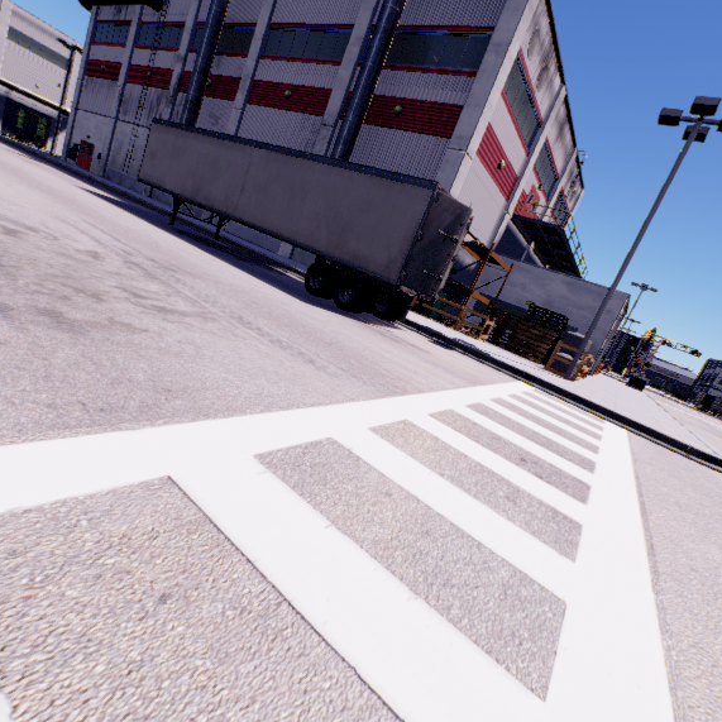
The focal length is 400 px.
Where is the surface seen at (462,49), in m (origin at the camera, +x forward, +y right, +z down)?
(18.41, 4.63, -14.20)

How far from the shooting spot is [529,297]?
24087mm

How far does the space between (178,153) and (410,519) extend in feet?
62.5

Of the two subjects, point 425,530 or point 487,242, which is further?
point 487,242

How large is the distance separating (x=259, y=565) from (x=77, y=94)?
51.5 metres

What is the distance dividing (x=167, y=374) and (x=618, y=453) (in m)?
7.47

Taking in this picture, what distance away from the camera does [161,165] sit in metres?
17.7

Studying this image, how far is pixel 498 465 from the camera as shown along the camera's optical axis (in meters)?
4.15

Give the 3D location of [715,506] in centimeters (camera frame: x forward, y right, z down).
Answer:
(612, 536, 220)

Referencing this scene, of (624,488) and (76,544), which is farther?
(624,488)

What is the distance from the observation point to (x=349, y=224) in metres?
11.8

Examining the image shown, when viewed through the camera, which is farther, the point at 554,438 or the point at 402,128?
the point at 402,128

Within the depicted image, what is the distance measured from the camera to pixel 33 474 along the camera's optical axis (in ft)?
5.78

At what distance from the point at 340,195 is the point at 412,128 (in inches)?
405

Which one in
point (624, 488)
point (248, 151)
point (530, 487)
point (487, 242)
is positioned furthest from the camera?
point (487, 242)

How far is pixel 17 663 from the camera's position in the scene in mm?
1120

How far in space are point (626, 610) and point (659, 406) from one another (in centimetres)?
2721

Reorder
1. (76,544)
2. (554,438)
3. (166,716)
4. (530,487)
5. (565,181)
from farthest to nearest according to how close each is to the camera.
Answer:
(565,181), (554,438), (530,487), (76,544), (166,716)

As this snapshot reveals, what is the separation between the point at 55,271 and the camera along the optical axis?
4702mm

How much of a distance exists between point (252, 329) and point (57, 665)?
4.71 m

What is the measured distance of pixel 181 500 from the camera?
196 centimetres

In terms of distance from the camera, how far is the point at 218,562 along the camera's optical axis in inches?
66.8

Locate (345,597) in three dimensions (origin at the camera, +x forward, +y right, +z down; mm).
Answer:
(1774, -65, 1035)
